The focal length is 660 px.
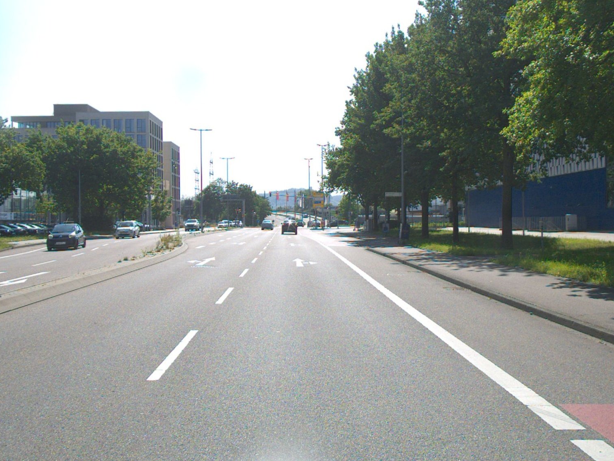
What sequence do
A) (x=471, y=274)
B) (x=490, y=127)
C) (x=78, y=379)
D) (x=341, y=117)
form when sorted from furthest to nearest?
1. (x=341, y=117)
2. (x=490, y=127)
3. (x=471, y=274)
4. (x=78, y=379)

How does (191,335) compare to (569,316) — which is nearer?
(191,335)

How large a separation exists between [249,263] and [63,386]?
17632mm

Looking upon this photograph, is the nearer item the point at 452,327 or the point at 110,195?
the point at 452,327

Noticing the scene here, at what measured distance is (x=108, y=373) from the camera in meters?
6.71

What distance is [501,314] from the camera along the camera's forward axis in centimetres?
1129

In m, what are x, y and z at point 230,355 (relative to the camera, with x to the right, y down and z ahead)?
(-0.89, 1.39, 7.72)

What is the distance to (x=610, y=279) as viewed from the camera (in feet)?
47.9

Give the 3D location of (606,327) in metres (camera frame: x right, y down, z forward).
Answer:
(4.14, 1.28, 9.11)

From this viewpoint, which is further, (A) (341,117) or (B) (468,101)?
(A) (341,117)

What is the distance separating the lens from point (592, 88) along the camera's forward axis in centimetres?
1915

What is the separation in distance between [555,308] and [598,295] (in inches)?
71.9

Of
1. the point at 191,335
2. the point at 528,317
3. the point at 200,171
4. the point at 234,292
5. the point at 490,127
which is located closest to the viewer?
the point at 191,335

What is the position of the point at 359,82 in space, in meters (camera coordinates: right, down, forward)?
(4.28, -11.37, 52.98)

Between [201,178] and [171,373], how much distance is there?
6257 cm

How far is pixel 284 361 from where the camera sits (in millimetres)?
7506

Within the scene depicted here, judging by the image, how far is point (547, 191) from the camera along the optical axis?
62.8m

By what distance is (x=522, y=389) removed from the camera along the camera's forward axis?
6172mm

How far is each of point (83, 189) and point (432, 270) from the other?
174 ft

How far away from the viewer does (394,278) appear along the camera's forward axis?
59.7ft

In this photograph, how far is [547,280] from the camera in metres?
15.6

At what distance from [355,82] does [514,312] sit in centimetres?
4415

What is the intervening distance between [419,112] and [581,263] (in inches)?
585
